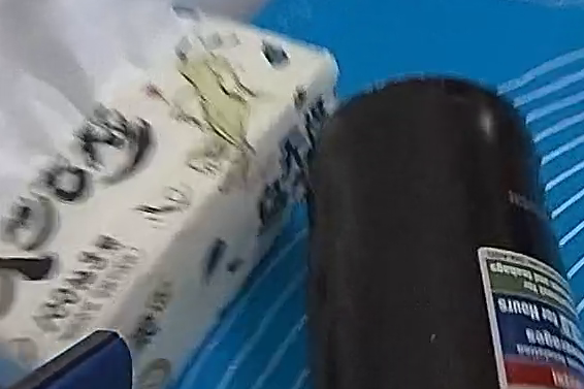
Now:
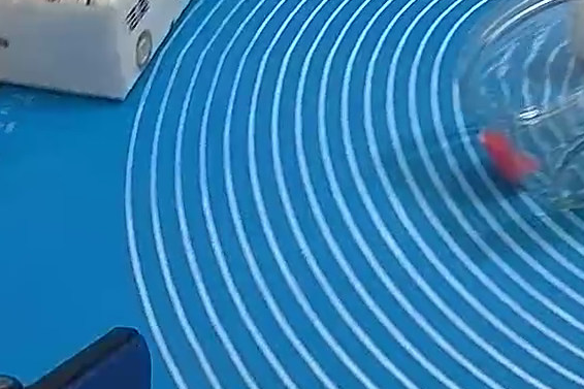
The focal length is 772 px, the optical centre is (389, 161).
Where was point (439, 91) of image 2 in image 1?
out of view
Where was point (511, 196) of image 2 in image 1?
out of view
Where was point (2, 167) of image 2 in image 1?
out of view
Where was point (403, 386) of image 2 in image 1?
out of view
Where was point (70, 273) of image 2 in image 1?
out of view
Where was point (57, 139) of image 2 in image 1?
out of view
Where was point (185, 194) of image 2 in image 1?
out of view
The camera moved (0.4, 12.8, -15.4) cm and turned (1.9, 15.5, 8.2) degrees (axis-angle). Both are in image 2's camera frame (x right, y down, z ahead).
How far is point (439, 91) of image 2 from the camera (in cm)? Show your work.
Match in image 1: out of view, so can't triangulate
Depth: about 34.0 cm
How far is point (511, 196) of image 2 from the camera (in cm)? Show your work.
Match in image 1: out of view, so can't triangulate
Depth: about 29.5 cm
